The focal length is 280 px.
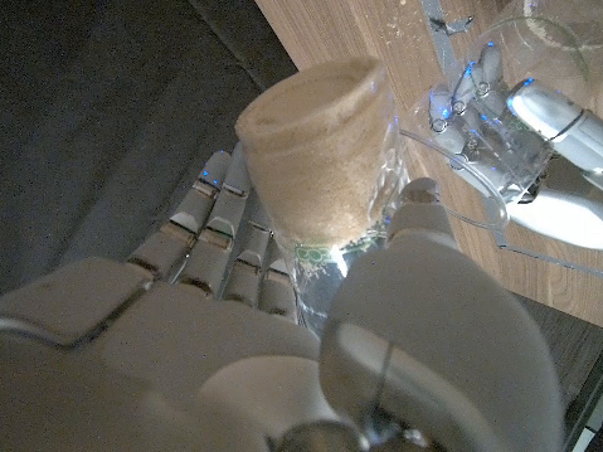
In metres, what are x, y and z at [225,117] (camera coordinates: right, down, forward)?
(-0.133, -0.173, 0.479)

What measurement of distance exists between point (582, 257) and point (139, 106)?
73.6 centimetres

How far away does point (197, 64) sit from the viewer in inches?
17.14

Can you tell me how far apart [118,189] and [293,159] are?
419 millimetres

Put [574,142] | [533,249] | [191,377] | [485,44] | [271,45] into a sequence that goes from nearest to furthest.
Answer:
1. [191,377]
2. [574,142]
3. [485,44]
4. [271,45]
5. [533,249]

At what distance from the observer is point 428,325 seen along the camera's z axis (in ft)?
0.17

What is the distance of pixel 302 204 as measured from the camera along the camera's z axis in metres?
0.10

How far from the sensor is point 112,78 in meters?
0.38

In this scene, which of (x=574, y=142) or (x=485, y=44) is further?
(x=485, y=44)

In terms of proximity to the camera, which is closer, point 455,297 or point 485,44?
point 455,297

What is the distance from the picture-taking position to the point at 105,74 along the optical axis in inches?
14.57

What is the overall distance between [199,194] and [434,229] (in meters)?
0.09

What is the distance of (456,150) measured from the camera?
231 millimetres

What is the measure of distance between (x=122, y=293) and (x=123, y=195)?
1.407 ft

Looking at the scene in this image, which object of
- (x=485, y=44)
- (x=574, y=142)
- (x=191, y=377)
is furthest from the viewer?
(x=485, y=44)

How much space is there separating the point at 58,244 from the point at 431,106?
0.49 meters

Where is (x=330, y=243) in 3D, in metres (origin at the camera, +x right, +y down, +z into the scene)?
(0.011, 0.007, 0.112)

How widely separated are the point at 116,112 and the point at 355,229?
1.410ft

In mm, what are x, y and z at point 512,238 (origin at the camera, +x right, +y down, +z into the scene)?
(395, 24, 577)

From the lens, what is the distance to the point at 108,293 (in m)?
0.06

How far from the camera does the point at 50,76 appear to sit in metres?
0.34

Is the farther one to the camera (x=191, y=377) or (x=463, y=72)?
(x=463, y=72)

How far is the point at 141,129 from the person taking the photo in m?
0.41
